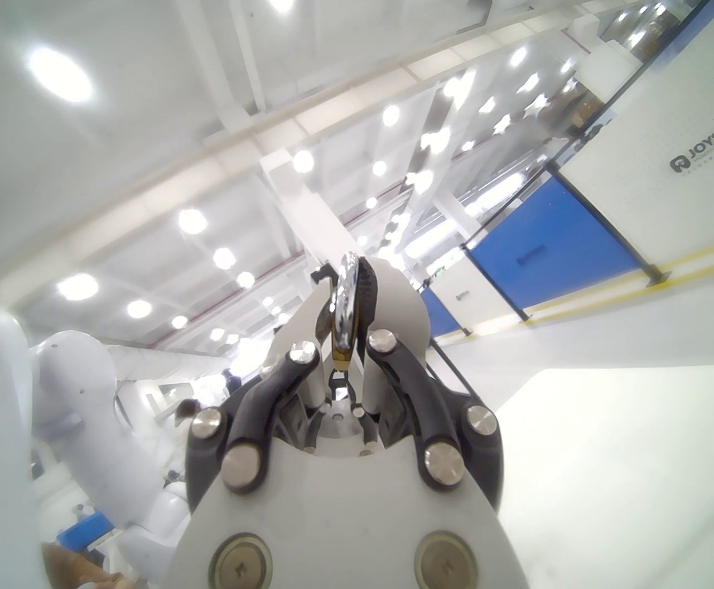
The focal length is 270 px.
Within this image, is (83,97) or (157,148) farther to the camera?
(157,148)

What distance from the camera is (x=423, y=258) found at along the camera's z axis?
7.632 metres

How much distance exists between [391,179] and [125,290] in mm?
5849

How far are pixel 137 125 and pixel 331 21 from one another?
274.0cm

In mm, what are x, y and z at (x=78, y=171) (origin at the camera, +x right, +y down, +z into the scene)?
(-3239, -1311, 2958)

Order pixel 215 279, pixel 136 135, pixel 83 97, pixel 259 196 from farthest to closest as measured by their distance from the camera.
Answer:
1. pixel 215 279
2. pixel 259 196
3. pixel 136 135
4. pixel 83 97

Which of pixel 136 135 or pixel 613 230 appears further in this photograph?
pixel 136 135

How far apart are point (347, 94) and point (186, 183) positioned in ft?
9.064

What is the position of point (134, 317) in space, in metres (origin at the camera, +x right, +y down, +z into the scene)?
(-4.315, 0.709, 5.170)

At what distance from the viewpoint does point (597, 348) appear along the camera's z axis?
1646 mm

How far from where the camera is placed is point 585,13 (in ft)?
17.109

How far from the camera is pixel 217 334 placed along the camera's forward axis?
7.485m

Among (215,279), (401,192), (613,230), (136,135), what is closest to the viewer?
(613,230)

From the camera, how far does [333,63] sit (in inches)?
148.92

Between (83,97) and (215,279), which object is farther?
(215,279)

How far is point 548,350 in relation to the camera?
6.883 ft

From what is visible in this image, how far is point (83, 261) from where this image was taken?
128.25 inches

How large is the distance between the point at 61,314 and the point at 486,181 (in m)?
9.713

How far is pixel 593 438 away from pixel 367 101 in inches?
190.18

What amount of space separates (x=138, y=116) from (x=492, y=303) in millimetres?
4793

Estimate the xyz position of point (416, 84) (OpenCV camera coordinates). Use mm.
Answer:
(1058, -3235, 4270)

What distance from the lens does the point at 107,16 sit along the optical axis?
209.7 centimetres

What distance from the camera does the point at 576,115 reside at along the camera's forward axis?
6.706 m
